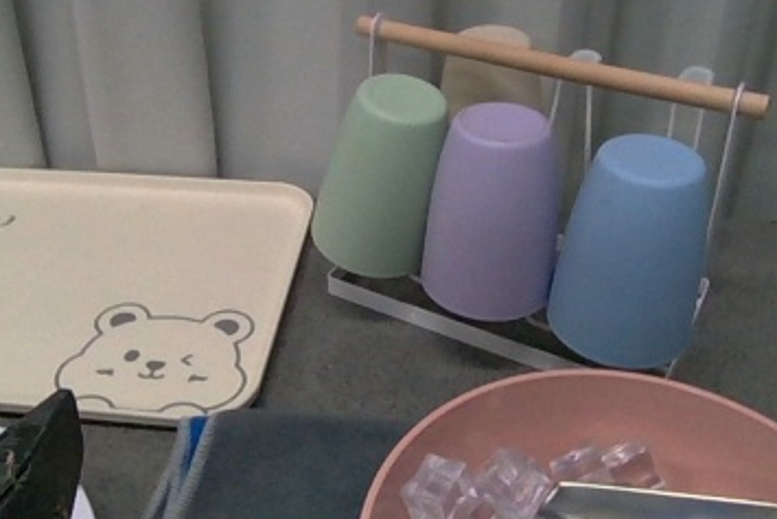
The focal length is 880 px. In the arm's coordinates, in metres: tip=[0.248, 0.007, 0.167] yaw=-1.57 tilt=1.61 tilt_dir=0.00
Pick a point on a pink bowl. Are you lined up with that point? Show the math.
Pink bowl: at (506, 425)
Where the gripper would land if lowered straight down: below the image
Error right in the image ~ 0.054 m
Error up in the image ~ 0.218 m
Image right, in the arm's axes = (cos(yaw), sin(yaw)) = (cos(-1.57), sin(-1.57)) = (0.001, -1.000)
Image up, in the arm's axes = (-sin(yaw), cos(yaw)) = (1.000, 0.001)
Move = error right * image right + error up * image up = 0.054 * (0.001, -1.000) + 0.218 * (1.000, 0.001) = (0.218, -0.054) m
Goal = tip + move = (0.248, 0.007) + (0.218, -0.054) = (0.466, -0.047) m
Length of the move = sqrt(0.218**2 + (-0.054)**2) = 0.225 m
Lined up (within 0.02 m)? 0.225 >= 0.02, so no
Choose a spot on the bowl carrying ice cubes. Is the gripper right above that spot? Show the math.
Bowl carrying ice cubes: at (476, 506)
Where the gripper would land if lowered straight down: below the image
Error right in the image ~ 0.036 m
Error up in the image ~ 0.175 m
Image right, in the arm's axes = (cos(yaw), sin(yaw)) = (cos(-1.57), sin(-1.57)) = (0.001, -1.000)
Image up, in the arm's axes = (-sin(yaw), cos(yaw)) = (1.000, 0.001)
Move = error right * image right + error up * image up = 0.036 * (0.001, -1.000) + 0.175 * (1.000, 0.001) = (0.175, -0.036) m
Goal = tip + move = (0.248, 0.007) + (0.175, -0.036) = (0.423, -0.029) m
Length of the move = sqrt(0.175**2 + (-0.036)**2) = 0.179 m
Lined up (within 0.02 m)? 0.179 >= 0.02, so no
